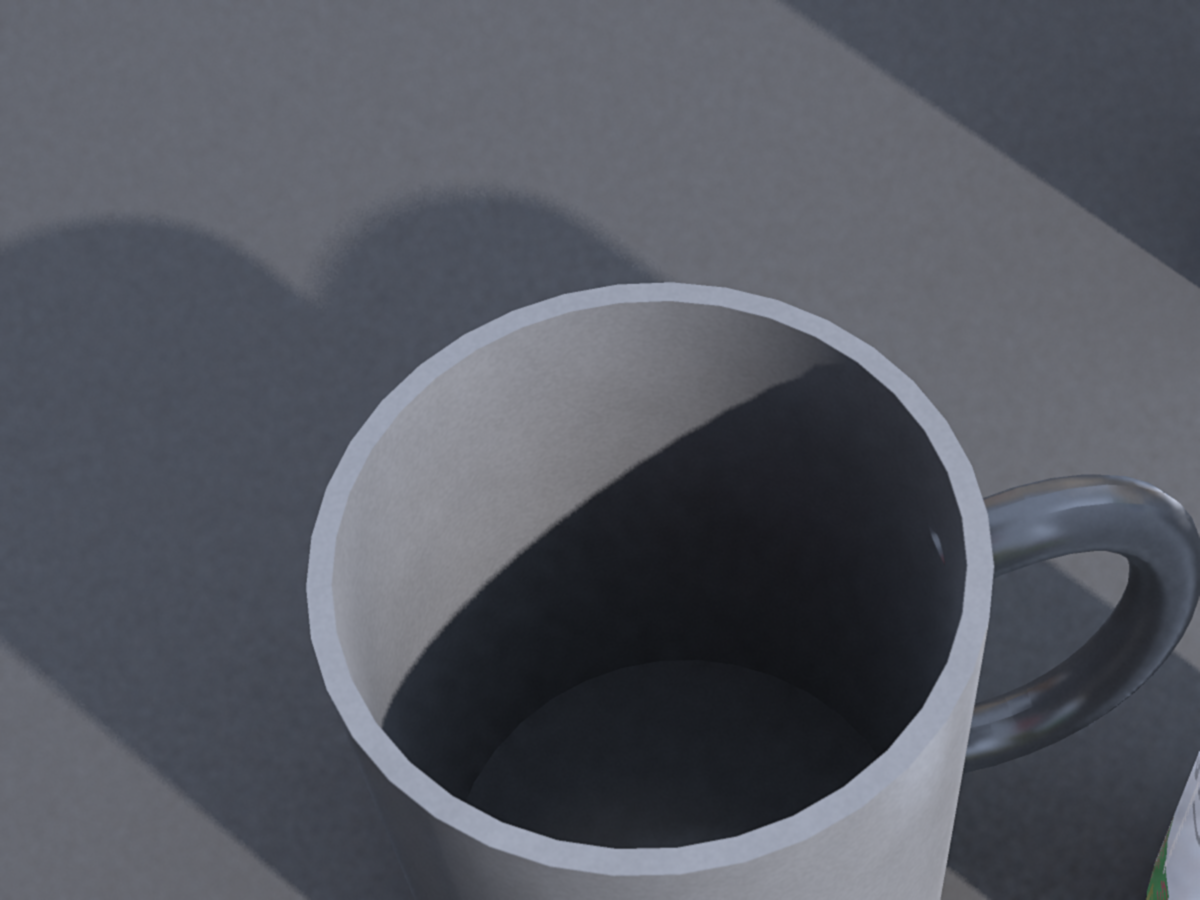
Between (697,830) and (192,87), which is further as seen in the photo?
(192,87)

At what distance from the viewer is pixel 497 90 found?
0.417 metres

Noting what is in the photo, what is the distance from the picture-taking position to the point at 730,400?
0.885 feet

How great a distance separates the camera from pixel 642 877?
0.212 m

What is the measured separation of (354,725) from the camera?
224 mm

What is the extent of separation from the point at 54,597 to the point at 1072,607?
17.9 cm

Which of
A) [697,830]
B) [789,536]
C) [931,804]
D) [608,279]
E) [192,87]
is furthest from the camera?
[192,87]

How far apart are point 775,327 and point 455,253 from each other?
15.2 centimetres

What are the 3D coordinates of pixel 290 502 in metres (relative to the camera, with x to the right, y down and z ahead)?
(-0.056, 0.010, 0.364)

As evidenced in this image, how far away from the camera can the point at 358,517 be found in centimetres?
24.6

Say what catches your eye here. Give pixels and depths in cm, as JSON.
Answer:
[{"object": "mug", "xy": [695, 607], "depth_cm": 32.0}]

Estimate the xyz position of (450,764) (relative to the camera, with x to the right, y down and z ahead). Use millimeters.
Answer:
(-23, 49, 310)

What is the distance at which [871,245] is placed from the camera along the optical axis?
0.387 m

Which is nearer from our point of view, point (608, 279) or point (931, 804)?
point (931, 804)

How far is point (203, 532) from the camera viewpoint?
0.361 meters

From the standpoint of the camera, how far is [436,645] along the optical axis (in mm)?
288

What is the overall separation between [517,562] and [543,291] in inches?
4.06

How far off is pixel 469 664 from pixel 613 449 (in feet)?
0.146
